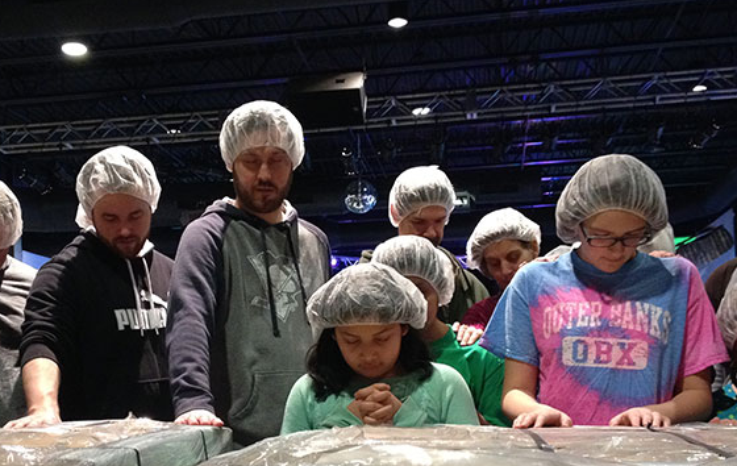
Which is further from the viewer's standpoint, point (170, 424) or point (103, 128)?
point (103, 128)

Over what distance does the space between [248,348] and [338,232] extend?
13.3 meters

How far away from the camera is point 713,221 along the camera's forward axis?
14469 millimetres

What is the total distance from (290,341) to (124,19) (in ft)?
13.6

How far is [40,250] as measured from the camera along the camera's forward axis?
47.8 feet

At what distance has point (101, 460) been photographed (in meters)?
1.07

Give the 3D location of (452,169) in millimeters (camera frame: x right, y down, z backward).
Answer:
(1466, -1126, -14013)

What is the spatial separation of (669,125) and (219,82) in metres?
6.61

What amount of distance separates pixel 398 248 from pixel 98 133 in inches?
351

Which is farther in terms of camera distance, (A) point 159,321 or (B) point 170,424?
(A) point 159,321

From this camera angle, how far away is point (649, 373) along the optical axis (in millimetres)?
1843

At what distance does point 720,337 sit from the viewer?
1882 mm

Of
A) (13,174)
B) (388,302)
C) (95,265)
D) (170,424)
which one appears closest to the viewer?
(170,424)

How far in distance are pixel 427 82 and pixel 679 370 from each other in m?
9.08

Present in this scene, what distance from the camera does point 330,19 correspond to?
8355 mm

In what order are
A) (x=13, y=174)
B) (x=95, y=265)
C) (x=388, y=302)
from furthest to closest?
(x=13, y=174), (x=95, y=265), (x=388, y=302)

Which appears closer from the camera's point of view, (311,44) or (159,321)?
(159,321)

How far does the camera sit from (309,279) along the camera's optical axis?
2.22 m

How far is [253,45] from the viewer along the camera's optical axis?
28.8 feet

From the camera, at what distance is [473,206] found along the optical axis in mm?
13512

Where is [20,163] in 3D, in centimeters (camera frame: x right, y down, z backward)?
(-541, -108, -1162)

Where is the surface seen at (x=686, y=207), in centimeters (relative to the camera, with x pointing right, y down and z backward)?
(566, -44, -1448)

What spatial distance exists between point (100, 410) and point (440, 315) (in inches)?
51.4
